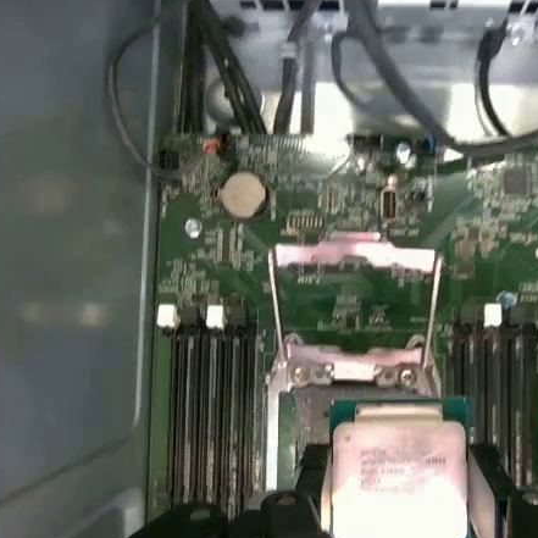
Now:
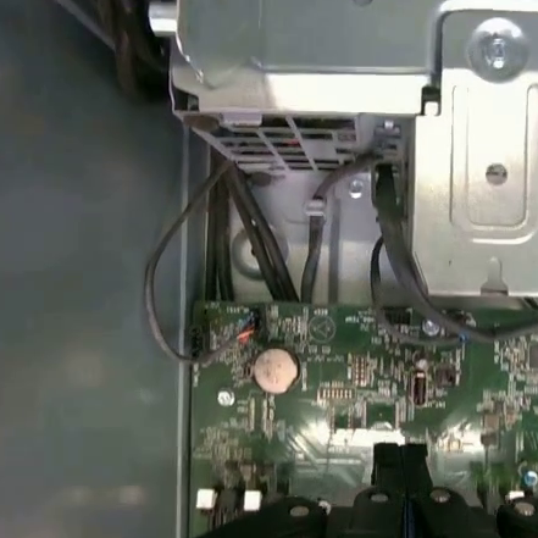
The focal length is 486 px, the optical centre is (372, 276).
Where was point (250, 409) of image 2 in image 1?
[218, 239]
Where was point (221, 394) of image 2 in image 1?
[188, 223]
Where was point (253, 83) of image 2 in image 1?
out of view
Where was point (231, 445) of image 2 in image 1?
[197, 278]
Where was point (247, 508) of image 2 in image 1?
[210, 325]
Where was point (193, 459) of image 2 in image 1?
[158, 291]
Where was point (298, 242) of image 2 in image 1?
[271, 90]
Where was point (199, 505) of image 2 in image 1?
[160, 322]
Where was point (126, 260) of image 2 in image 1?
[86, 24]
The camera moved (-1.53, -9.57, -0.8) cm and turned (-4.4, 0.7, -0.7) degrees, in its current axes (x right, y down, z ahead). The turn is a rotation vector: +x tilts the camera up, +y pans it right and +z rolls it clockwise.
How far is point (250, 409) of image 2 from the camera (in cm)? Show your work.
Same point in image 1: (218, 239)
Lens distortion: small
Corrected for the turn = (218, 239) rotated by (4.4, -0.7, 0.7) degrees = (211, 199)
Disparity in y = 199 − 409 = -210 px
Pixels from centre = 199 − 276 = -77 px
Depth = (focal length × move down − pixels from centre × move ahead) ÷ disparity = (486 × (-9.57) − (-77) × (-0.8)) ÷ (-210) = (-4651.02 − 61.6) ÷ (-210) = -4712.62 ÷ (-210) = 22.4 cm
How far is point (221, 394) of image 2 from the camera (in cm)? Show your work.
Same point in image 1: (188, 223)
Lens distortion: small
Corrected for the turn = (188, 223) rotated by (4.4, -0.7, 0.7) degrees = (180, 182)
Disparity in y = 182 − 394 = -212 px
Pixels from centre = 182 − 276 = -94 px
Depth = (focal length × move down − pixels from centre × move ahead) ÷ disparity = (486 × (-9.57) − (-94) × (-0.8)) ÷ (-212) = (-4651.02 − 75.2) ÷ (-212) = -4726.22 ÷ (-212) = 22.3 cm
